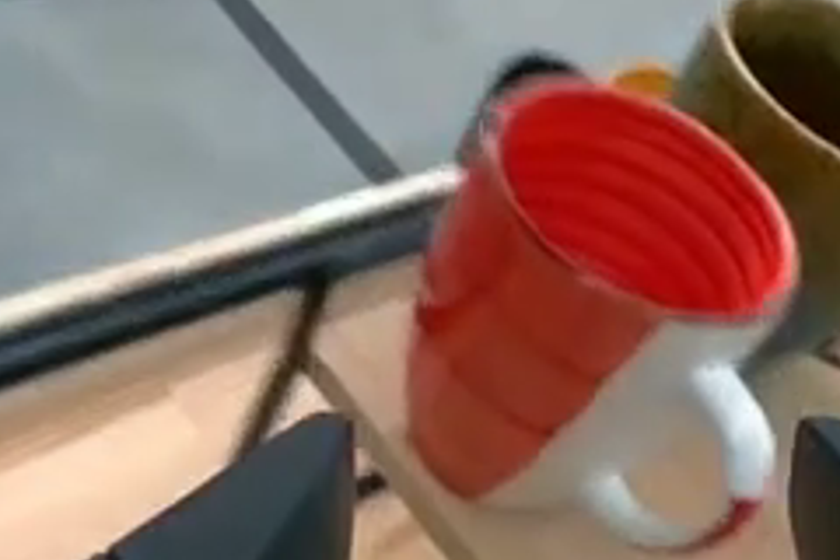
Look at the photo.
Query: Can you estimate how wide the red mug actually is? A rough figure will do. Spell it out.
Result: three inches
